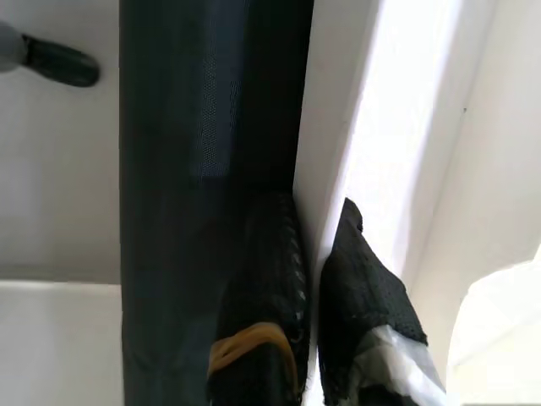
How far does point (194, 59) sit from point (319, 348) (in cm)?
7.3

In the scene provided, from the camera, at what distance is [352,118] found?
57mm

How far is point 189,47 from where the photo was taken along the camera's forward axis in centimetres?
8.5

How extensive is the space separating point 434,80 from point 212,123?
0.108 meters

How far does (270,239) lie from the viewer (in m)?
0.064

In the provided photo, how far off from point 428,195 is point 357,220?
10.4cm

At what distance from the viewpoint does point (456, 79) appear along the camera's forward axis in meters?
0.154

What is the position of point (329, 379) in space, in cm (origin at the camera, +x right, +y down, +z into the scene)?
(1.1, 3.3, 6.2)

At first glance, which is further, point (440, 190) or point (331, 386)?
point (440, 190)

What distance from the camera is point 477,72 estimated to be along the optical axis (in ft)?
0.516

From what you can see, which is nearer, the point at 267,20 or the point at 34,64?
the point at 267,20

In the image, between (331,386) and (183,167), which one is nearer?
(331,386)

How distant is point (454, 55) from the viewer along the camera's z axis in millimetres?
150

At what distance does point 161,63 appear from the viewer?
0.086 m

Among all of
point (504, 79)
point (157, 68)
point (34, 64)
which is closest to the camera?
point (157, 68)

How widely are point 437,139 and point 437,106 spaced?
0.050 ft

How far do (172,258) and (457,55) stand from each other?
14.7 centimetres

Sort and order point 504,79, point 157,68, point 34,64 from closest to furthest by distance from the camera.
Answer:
point 157,68
point 504,79
point 34,64

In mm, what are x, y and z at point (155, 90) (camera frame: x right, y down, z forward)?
(-30, -28, 88)

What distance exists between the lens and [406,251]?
0.557ft

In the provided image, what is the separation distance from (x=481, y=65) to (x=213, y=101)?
0.443ft

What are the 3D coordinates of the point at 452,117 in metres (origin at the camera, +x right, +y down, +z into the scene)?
(0.085, -0.038, 0.158)

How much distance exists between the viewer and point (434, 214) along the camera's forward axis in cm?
17.1
